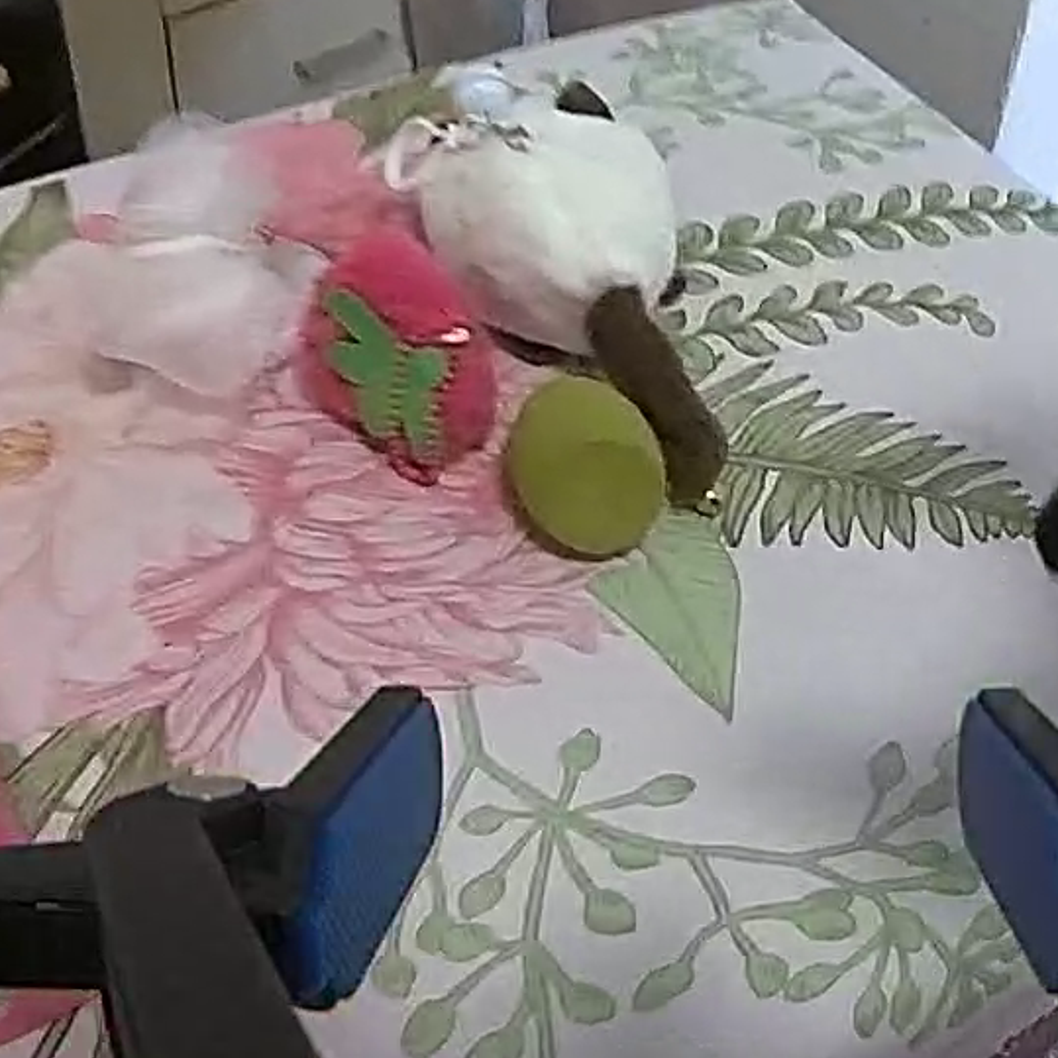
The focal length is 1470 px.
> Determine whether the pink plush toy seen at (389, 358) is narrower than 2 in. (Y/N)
N
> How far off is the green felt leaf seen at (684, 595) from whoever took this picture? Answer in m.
0.390
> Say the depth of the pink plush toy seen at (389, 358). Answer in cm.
39.3
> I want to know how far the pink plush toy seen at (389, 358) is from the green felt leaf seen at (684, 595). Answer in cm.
10.2
